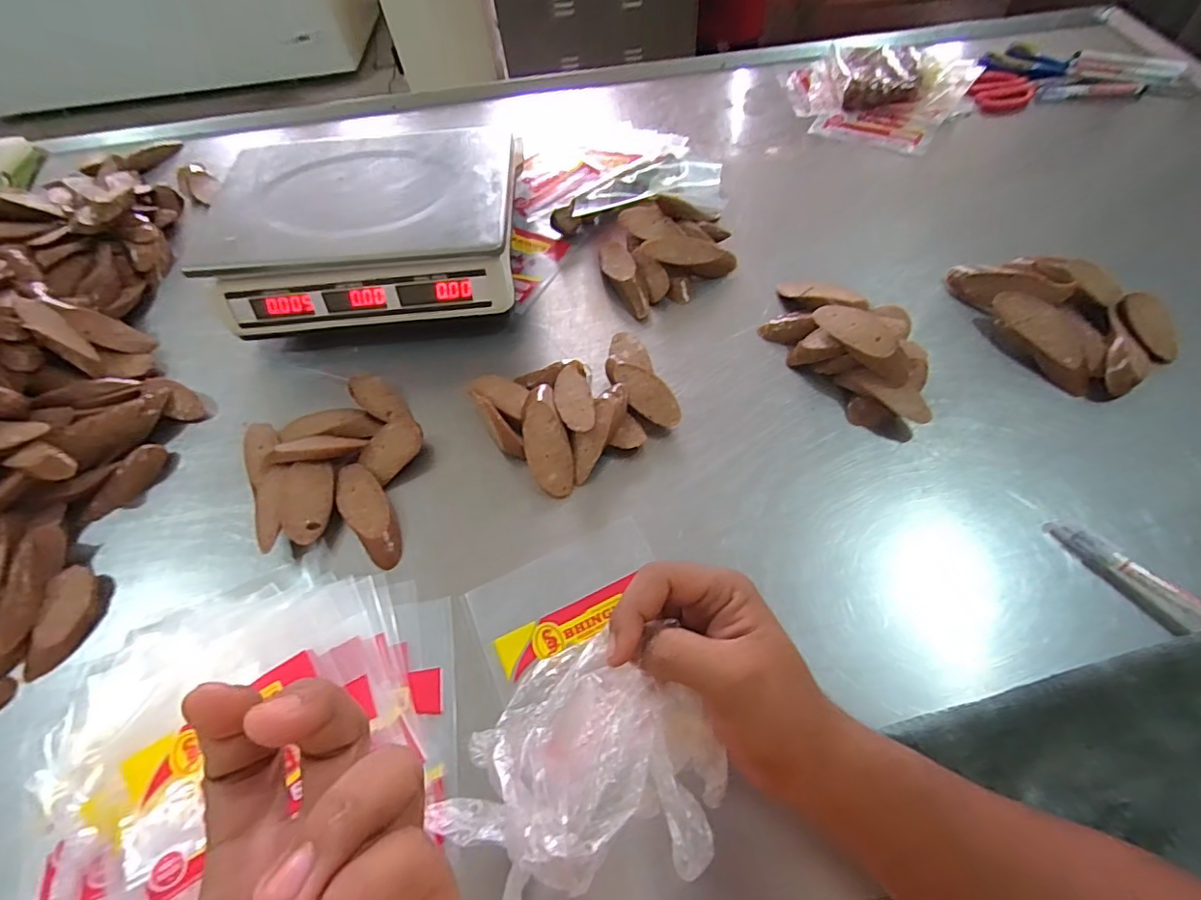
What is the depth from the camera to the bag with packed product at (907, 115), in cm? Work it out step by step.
Opposite edges: (789, 100), (972, 106)
Physical span parallel to the image plane: about 26.2 cm
Span in the image = sqrt((972 - 789)^2 + (106 - 100)^2) = 183 px
Focal length: about 550 px
Distance = focal length * physical span / span in the image = 550 * 26.2 / 183 = 78.7 cm
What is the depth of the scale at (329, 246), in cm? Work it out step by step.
Opposite edges: (180, 250), (513, 217)
Physical span parallel to the image plane: about 40.2 cm
Span in the image = sqrt((513 - 180)^2 + (250 - 217)^2) = 335 px
Distance = focal length * physical span / span in the image = 550 * 40.2 / 335 = 66.0 cm
